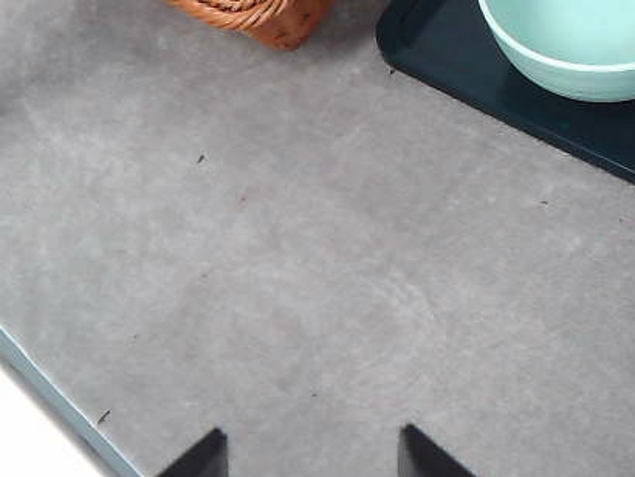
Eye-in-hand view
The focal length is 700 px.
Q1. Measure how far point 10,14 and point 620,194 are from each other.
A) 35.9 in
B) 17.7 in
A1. B

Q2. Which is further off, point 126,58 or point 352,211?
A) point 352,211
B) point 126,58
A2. B

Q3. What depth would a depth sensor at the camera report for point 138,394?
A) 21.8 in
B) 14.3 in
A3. B

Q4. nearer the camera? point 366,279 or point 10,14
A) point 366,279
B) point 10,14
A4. A

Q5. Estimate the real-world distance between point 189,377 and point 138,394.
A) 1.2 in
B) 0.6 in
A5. A

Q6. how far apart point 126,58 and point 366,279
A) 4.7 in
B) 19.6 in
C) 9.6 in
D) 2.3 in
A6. C

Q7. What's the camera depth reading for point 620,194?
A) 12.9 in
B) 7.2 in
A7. A

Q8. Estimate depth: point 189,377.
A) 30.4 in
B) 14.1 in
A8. B

